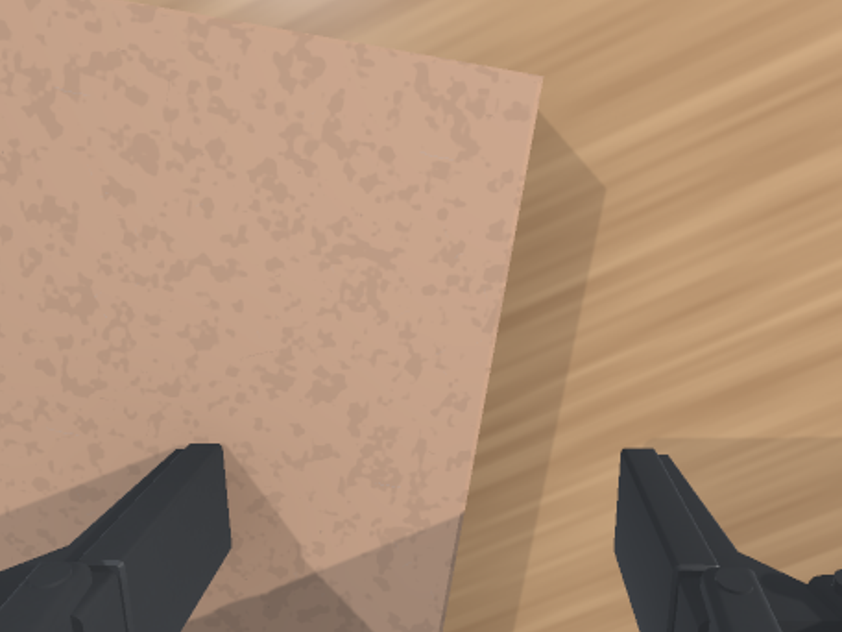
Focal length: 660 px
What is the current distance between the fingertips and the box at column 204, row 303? 5 centimeters
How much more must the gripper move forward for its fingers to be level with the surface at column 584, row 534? 4 centimeters
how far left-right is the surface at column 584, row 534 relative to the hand 4 centimeters to the right
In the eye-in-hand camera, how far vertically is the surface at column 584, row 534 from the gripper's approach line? 4 centimeters down
